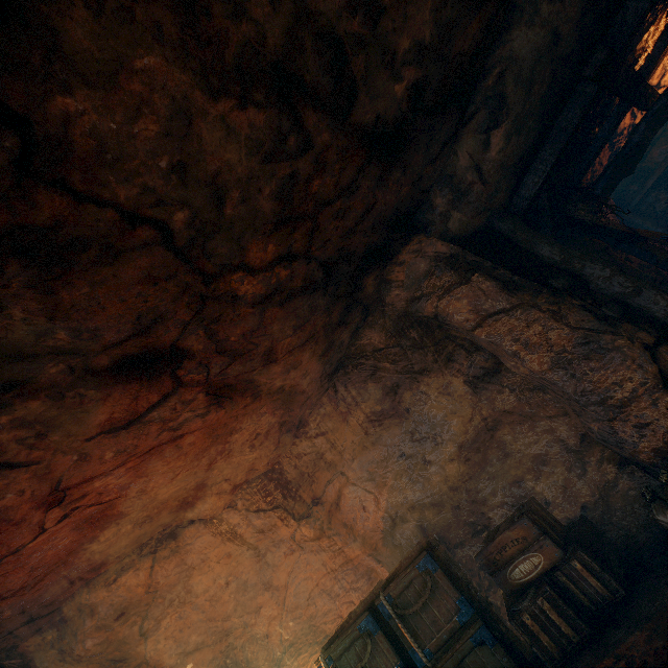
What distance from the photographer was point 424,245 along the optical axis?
556cm

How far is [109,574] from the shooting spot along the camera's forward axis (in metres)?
6.21

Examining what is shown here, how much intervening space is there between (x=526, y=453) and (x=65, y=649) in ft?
29.9

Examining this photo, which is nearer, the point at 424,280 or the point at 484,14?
the point at 484,14

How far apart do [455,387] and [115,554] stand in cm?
706

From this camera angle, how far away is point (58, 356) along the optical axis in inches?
116

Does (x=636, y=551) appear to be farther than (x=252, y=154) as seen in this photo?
Yes

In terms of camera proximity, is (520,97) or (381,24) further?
(520,97)

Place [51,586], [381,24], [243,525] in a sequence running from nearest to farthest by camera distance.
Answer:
[381,24], [51,586], [243,525]

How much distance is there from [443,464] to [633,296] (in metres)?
4.21

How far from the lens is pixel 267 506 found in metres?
7.39

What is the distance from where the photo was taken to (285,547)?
25.7 feet

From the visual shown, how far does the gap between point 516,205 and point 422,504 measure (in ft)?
19.4

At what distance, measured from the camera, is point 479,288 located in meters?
5.25

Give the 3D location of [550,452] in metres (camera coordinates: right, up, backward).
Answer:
(3.90, -2.13, -6.01)

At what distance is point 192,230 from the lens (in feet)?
9.45

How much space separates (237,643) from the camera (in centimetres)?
738

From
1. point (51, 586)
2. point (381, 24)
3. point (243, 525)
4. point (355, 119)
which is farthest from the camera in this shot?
point (243, 525)

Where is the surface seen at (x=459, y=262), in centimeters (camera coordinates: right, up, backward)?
(205, 116, -544)

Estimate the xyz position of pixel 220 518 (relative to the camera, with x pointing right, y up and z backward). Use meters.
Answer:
(-2.44, -3.97, -7.20)

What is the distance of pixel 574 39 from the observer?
4.05 metres

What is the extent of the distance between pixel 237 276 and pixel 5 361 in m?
2.01

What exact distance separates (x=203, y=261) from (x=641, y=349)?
5236 mm
